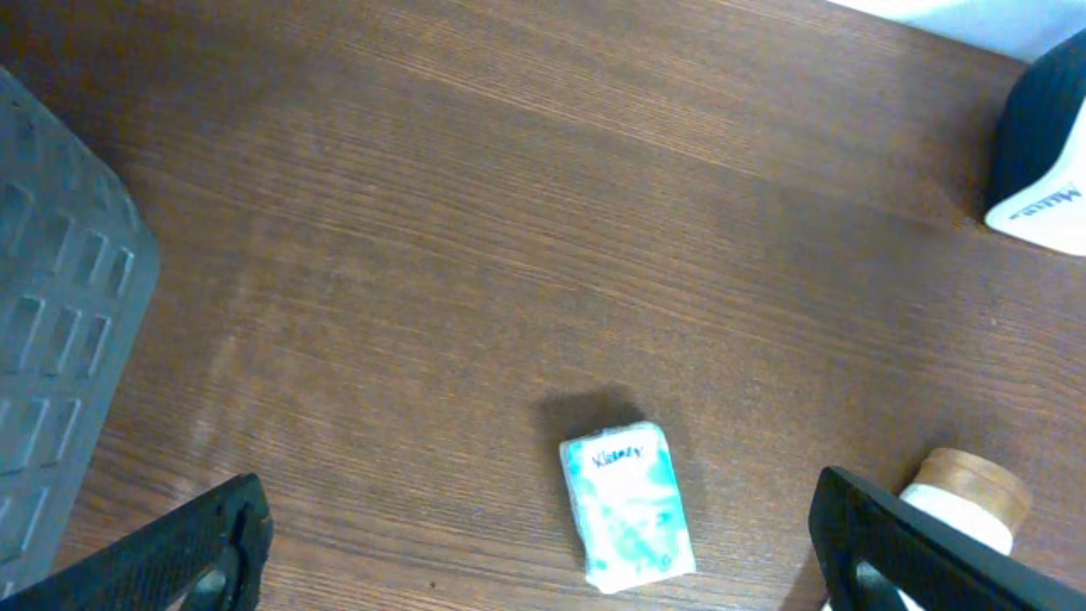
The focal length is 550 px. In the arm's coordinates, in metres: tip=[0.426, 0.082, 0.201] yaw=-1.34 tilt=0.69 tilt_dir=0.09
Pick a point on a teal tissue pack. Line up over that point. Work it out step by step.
Teal tissue pack: at (616, 460)
Going straight down, the gripper lands at: (498, 453)
Gap right in the picture ≈ 0.059 m
Gap up in the picture ≈ -0.002 m
Picture right, in the arm's axes = (cos(yaw), sin(yaw)) = (cos(-1.34), sin(-1.34)) = (0.229, -0.973)
Picture up, in the arm's axes = (-sin(yaw), cos(yaw)) = (0.973, 0.229)
Move = gap right × picture right + gap up × picture up = 0.059 × (0.229, -0.973) + (-0.002) × (0.973, 0.229) = (0.012, -0.058) m
New position = tip + move = (0.426, 0.082) + (0.012, -0.058) = (0.438, 0.024) m
Distance to move = √(0.012² + (-0.058)²) = 0.059 m
Lined up already (within 0.02 m)? 0.059 ≥ 0.02, so no
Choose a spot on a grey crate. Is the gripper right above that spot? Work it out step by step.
Grey crate: at (77, 243)
Going straight down, the gripper lands at: (498, 453)
Gap right in the picture ≈ -0.170 m
Gap up in the picture ≈ 0.082 m
Picture right, in the arm's axes = (cos(yaw), sin(yaw)) = (cos(-1.34), sin(-1.34)) = (0.229, -0.973)
Picture up, in the arm's axes = (-sin(yaw), cos(yaw)) = (0.973, 0.229)
Move = gap right × picture right + gap up × picture up = -0.170 × (0.229, -0.973) + 0.082 × (0.973, 0.229) = (0.041, 0.184) m
New position = tip + move = (0.426, 0.082) + (0.041, 0.184) = (0.467, 0.266) m
Distance to move = √(0.041² + 0.184²) = 0.189 m
Lined up (within 0.02 m)? 0.189 ≥ 0.02, so no
